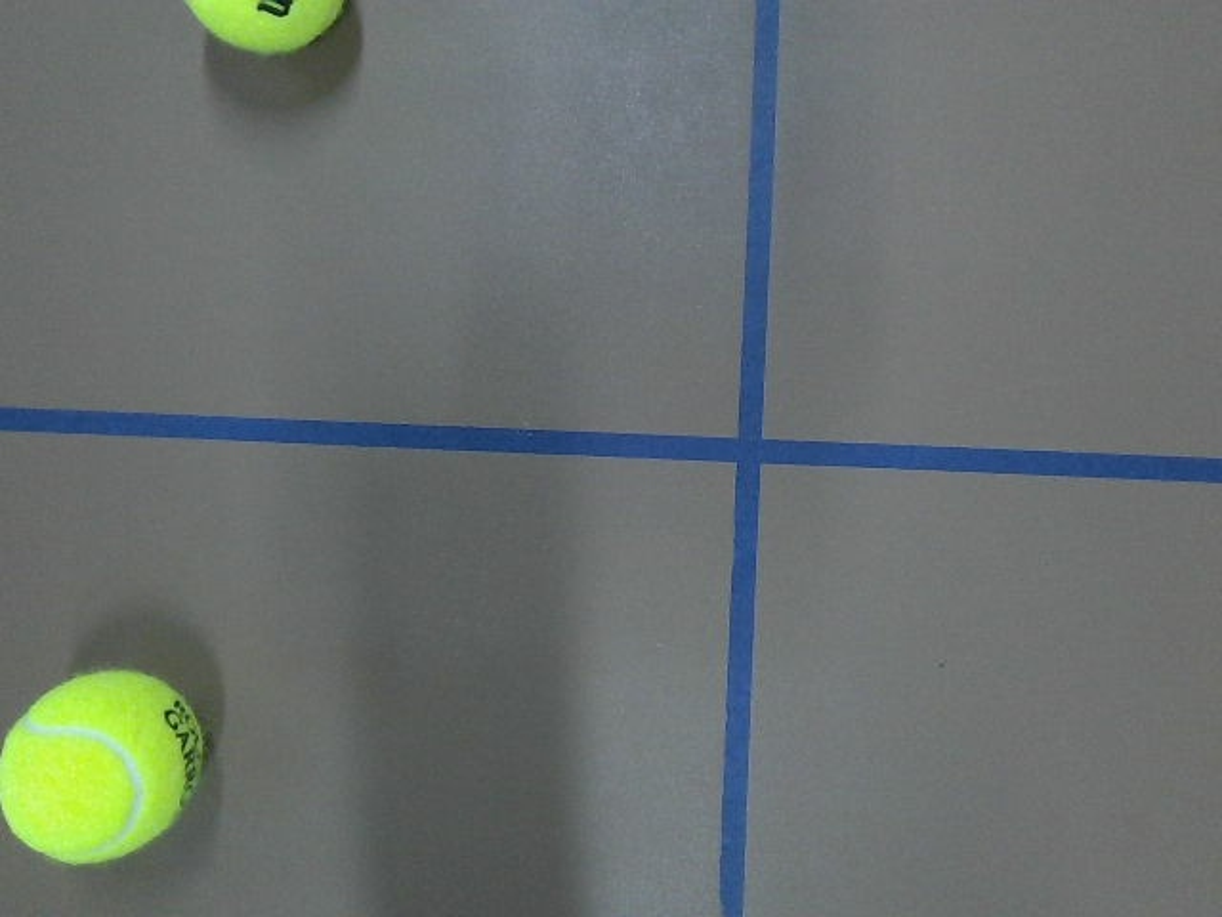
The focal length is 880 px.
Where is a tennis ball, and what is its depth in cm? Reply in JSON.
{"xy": [104, 759], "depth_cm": 31.4}
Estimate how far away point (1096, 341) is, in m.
0.376
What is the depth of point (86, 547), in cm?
37.8
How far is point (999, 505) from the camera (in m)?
0.373
